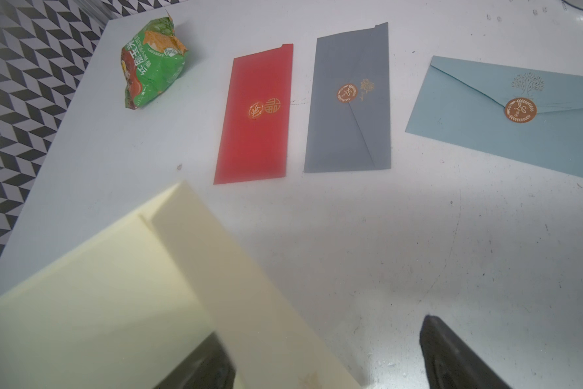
**Answer farther or closer: relative to the camera, which way must the gold seal at (256, 110) move to reach the light blue envelope at (567, 141)?**
closer

**To reach the round orange seal at (521, 110), does the gold seal at (256, 110) need to go left or right, judging by the image?**
right

**Seen in the photo, is the light blue envelope at (567, 141) positioned left or right of the gold seal at (256, 110)?**
right

**Considering only vertical motion in the image, which direction moves the gripper toward the round orange seal at (521, 110)?**
up

